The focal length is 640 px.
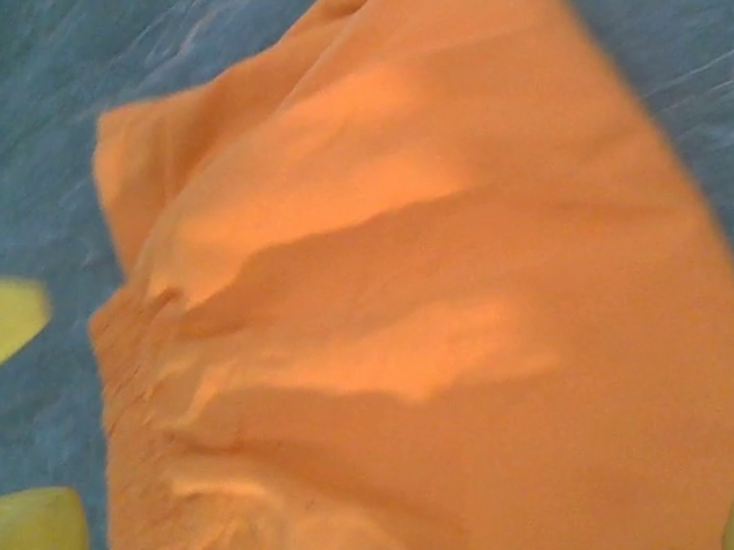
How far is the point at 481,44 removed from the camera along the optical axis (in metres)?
0.22

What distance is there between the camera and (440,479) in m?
0.20

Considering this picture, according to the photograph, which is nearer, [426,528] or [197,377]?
[426,528]

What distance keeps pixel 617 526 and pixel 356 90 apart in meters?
0.17

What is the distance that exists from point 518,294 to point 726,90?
0.364 feet

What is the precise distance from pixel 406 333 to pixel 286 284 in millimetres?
57

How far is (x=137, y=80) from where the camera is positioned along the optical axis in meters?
0.40

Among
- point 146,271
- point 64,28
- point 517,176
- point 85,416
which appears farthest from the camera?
point 64,28

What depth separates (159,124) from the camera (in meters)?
0.32

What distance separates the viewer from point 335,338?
0.772 ft

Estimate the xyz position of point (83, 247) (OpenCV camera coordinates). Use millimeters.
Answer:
(-167, -16, 385)

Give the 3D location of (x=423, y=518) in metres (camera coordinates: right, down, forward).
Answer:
(0.018, 0.078, 0.201)

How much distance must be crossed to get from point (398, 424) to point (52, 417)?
9.34 inches

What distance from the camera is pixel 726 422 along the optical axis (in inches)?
6.70

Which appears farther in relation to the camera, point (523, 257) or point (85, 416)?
point (85, 416)

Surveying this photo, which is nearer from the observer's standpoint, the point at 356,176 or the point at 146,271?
the point at 356,176

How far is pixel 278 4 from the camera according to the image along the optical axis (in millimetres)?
350

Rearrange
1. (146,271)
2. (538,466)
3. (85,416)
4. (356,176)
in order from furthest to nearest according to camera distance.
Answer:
(85,416)
(146,271)
(356,176)
(538,466)

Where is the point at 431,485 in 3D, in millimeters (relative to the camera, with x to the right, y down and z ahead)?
(21, 69, 204)

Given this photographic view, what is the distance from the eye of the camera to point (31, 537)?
3.29 inches

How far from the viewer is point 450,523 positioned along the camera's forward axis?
0.20 meters

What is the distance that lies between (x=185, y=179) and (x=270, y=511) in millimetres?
169

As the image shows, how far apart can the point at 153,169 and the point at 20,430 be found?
6.98 inches
